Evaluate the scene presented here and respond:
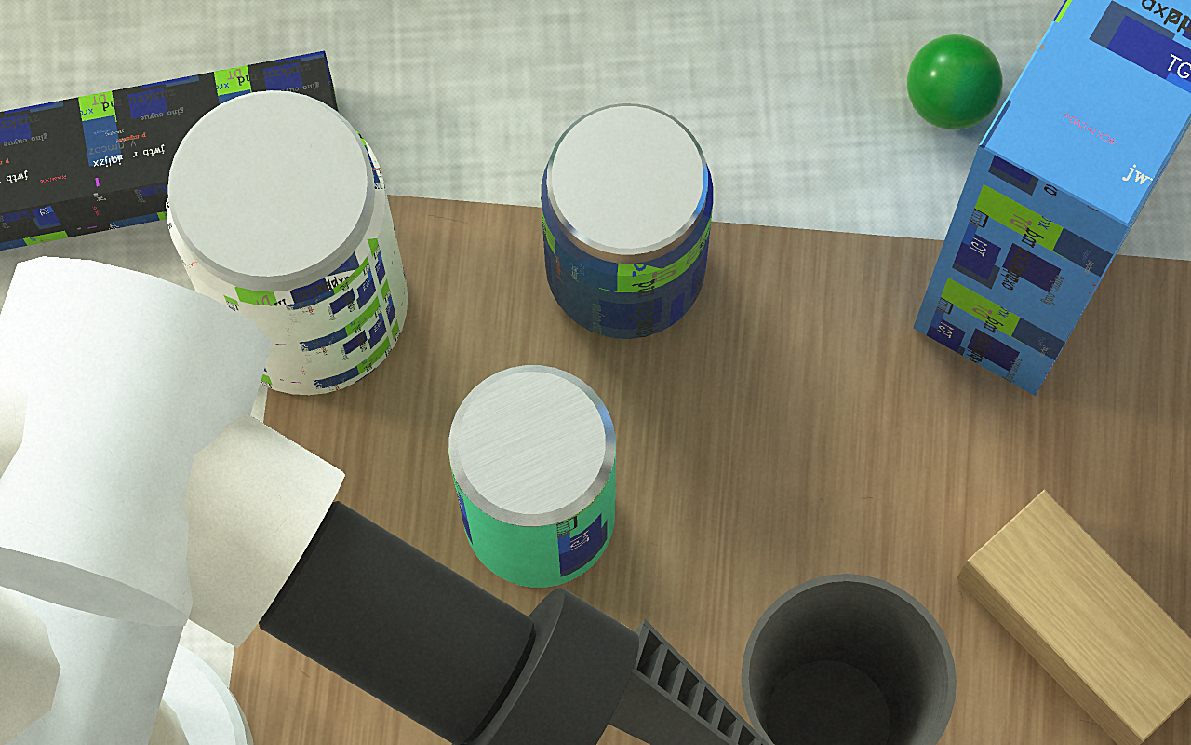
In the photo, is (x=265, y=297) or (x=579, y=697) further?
(x=265, y=297)

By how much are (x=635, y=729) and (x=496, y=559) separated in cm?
23.7

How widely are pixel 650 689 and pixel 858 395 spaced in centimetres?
32.8

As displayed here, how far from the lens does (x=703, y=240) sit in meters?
1.123

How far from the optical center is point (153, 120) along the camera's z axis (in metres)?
1.179

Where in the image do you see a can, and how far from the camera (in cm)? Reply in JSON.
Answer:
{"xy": [535, 474], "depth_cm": 105.1}

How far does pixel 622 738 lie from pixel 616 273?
0.200 metres

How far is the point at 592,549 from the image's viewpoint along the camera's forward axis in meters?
1.130

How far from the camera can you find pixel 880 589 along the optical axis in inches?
41.54

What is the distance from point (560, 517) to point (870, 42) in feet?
1.026

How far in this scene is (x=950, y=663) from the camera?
104.5cm

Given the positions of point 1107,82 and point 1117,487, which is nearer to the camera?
point 1107,82

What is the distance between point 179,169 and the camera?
1055mm

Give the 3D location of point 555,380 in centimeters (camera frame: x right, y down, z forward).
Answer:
(-1.6, 0.3, 106.2)

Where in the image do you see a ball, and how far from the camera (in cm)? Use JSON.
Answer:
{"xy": [955, 82], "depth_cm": 118.5}

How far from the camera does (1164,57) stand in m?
0.992

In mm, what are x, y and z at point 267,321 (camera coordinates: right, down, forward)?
(-132, -20, 1081)

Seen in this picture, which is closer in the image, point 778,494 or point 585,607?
point 585,607

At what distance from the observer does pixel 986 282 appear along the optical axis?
1098mm
